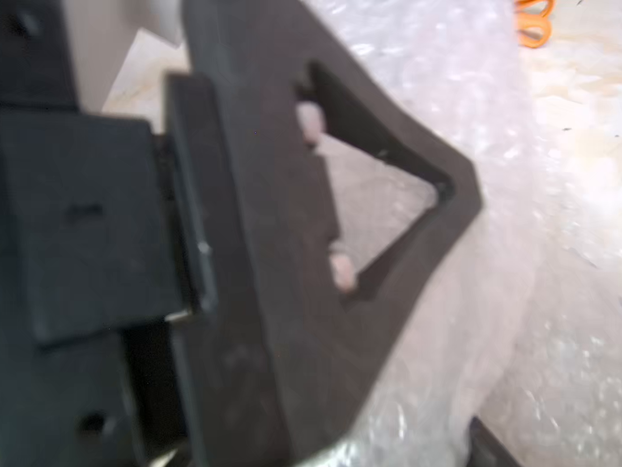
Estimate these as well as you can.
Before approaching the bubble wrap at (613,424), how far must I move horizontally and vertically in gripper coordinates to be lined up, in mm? You'd move 116 millimetres to the right and 24 millimetres down.
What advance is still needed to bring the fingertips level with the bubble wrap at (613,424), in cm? I'd say 2.3 centimetres.
